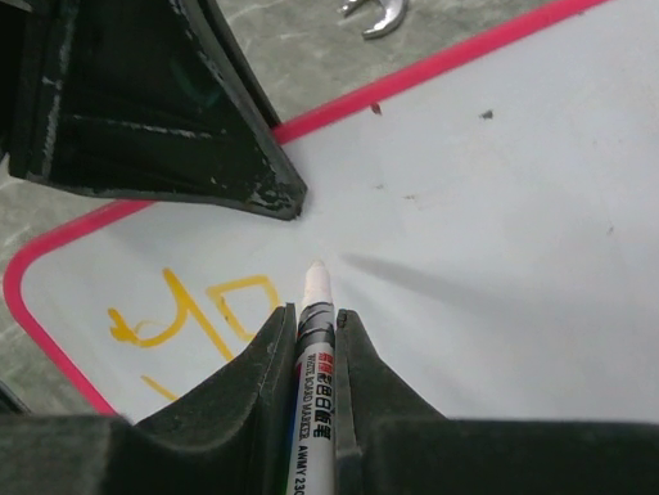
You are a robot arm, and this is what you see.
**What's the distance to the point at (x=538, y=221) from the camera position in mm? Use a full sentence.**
In camera coordinates, the point at (x=538, y=221) has a depth of 209 mm.

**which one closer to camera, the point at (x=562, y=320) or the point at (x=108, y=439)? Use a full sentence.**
Looking at the point at (x=562, y=320) and the point at (x=108, y=439), what sits nearer the lens is the point at (x=108, y=439).

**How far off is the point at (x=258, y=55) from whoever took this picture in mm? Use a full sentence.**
The camera is separated from the point at (x=258, y=55) by 417 mm.

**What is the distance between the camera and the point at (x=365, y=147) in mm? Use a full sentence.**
From the lens, the point at (x=365, y=147) is about 193 mm away.

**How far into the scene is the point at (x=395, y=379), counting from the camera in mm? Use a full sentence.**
The distance between the lens and the point at (x=395, y=379) is 94 mm.

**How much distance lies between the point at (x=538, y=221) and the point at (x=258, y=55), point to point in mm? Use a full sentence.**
Taking depth into account, the point at (x=538, y=221) and the point at (x=258, y=55) are 280 mm apart.

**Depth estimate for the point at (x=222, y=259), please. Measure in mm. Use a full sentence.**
Along the camera's viewing axis, the point at (x=222, y=259) is 212 mm out.

